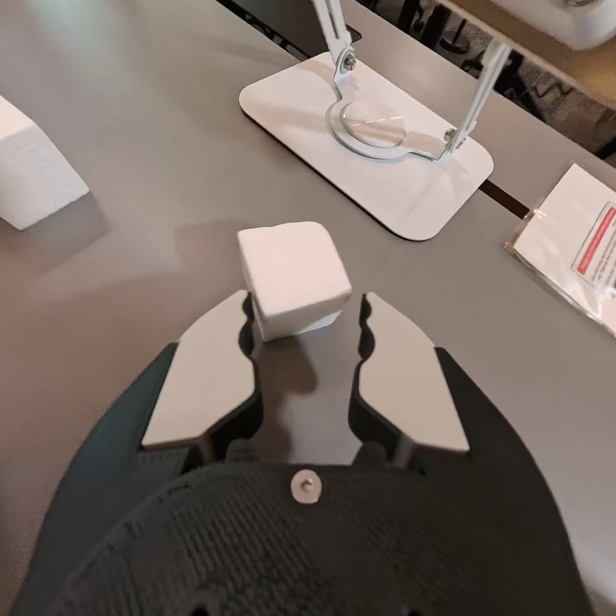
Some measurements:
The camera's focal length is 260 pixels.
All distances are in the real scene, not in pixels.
Straight-line distance, the point at (99, 91) to the point at (563, 389): 0.437 m.
The actual distance between the point at (87, 385) and the point at (157, 307) is close to 0.054 m.
In camera coordinates, the point at (99, 91) has a depth of 0.221 m.
